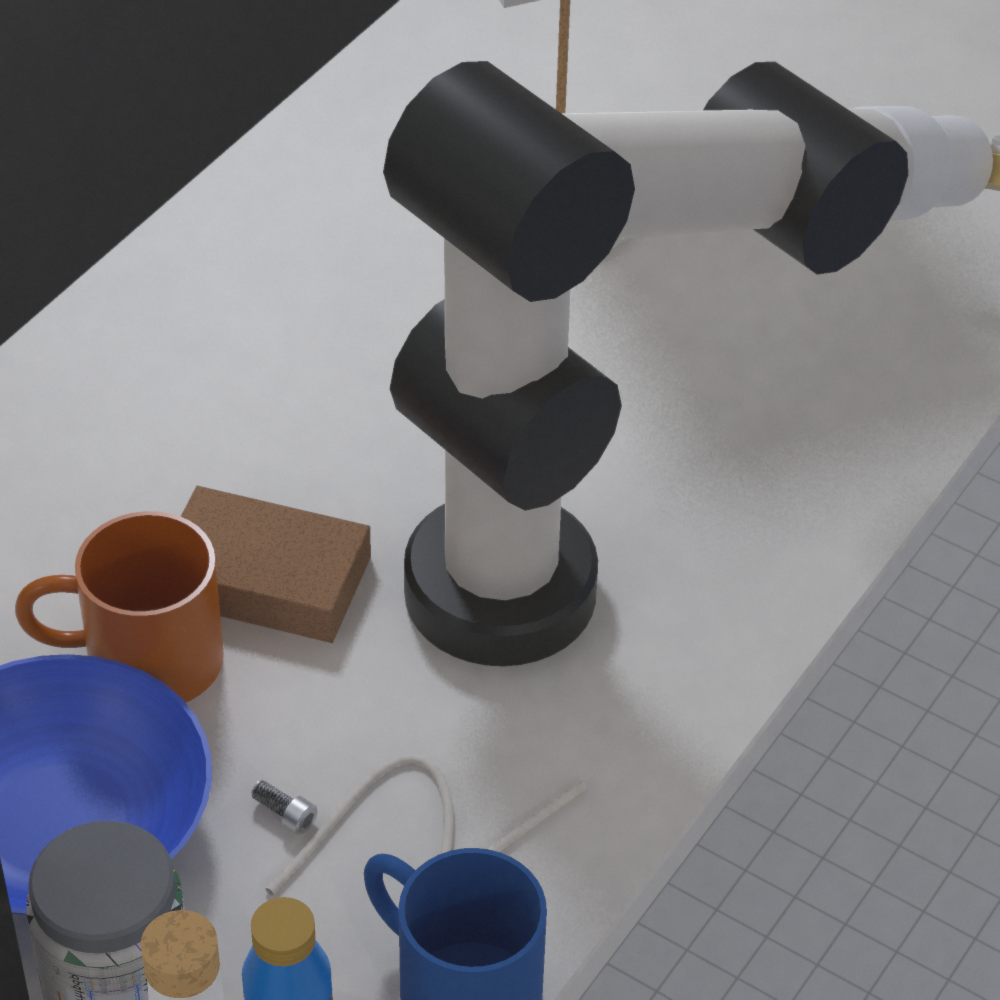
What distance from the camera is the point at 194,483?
163.6 centimetres

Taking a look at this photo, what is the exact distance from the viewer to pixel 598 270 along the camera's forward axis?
69.79 inches

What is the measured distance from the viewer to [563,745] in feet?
4.935

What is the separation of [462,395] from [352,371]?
29.3 centimetres

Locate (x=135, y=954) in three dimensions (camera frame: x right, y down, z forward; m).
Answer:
(-0.174, 0.217, 1.282)

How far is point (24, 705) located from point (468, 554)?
0.261m

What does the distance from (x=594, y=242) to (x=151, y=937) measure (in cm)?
45.3

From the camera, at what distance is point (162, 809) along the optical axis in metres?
1.456

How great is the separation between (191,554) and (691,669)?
0.293m

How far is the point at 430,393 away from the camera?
1435mm

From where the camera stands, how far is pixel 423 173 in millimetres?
1324

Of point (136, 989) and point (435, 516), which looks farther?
point (435, 516)

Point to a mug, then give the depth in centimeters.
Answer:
(464, 925), 139.8 centimeters

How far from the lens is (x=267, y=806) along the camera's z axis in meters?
1.463

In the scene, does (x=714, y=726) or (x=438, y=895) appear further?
(x=714, y=726)

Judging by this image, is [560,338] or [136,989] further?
[560,338]

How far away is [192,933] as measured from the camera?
105.9 centimetres

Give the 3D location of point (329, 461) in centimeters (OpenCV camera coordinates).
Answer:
(-10.5, -2.4, 165.0)
